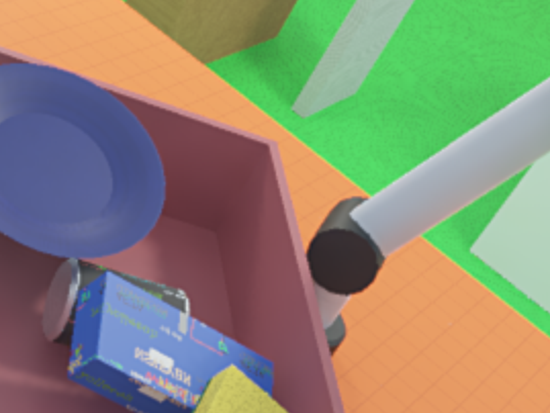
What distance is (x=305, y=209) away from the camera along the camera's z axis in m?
1.672

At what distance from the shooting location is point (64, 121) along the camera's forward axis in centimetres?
134.2

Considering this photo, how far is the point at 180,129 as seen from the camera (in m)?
1.460

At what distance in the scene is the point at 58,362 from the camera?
4.144ft

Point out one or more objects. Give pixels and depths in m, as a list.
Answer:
- plate [54,160]: 1.310 m
